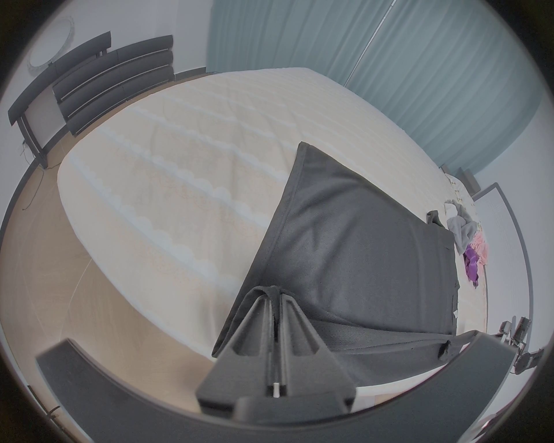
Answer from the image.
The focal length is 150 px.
how far between the surface at 155,307 and the surface at 171,303
Use millimetres.
20mm.

Which of the two, the surface at 155,307 or the surface at 349,304, is further from the camera?
[A] the surface at 349,304
[B] the surface at 155,307
[A] the surface at 349,304

Roughly how far is the surface at 349,304 from the surface at 302,180 in the actual scene?
[A] 122mm
[B] 175mm
[C] 251mm
[B] 175mm

Tell me the distance from the viewpoint to the surface at 365,253.
[A] 191mm
[B] 113mm
[C] 67mm
[D] 321mm
[A] 191mm

Taking depth into account, what's the distance between the surface at 179,125 and the surface at 321,127?
[A] 310mm
[B] 534mm
[A] 310mm

Could you estimate how far the surface at 171,303 is from the camera?
[A] 55mm
[B] 79mm
[C] 114mm
[C] 114mm

What's the camera depth reading for the surface at 302,180?
[A] 136mm
[B] 88mm
[C] 208mm
[D] 320mm
[C] 208mm

Say the depth of the surface at 321,127.
[A] 540mm
[B] 323mm
[B] 323mm

